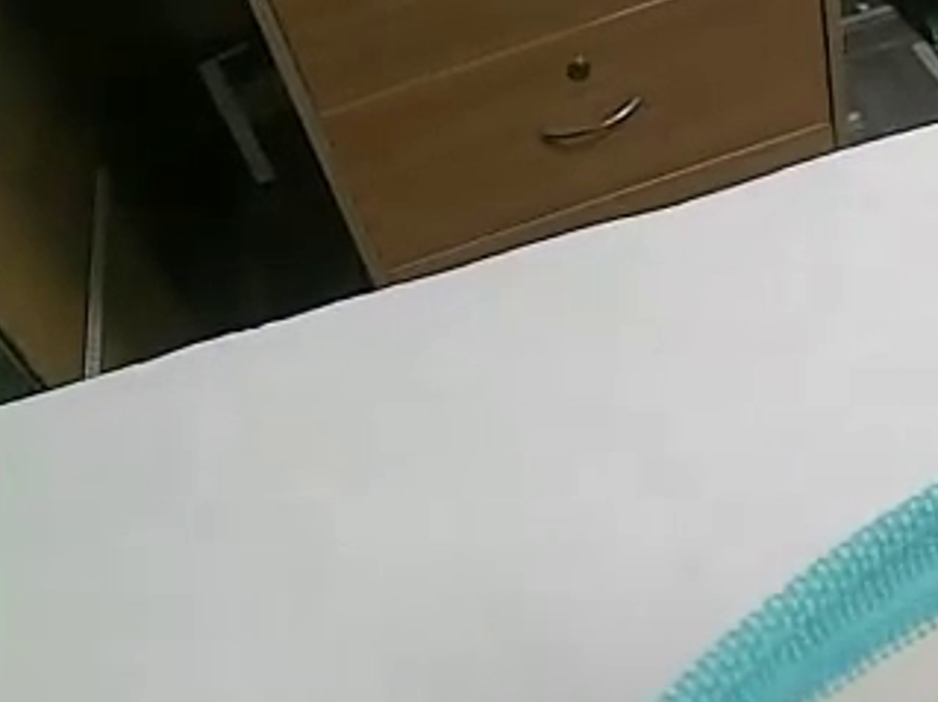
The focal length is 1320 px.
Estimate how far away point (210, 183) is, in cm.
263.2
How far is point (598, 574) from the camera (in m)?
0.505
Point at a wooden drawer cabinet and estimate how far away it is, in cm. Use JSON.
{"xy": [530, 19], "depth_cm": 155.7}
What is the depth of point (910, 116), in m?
2.310
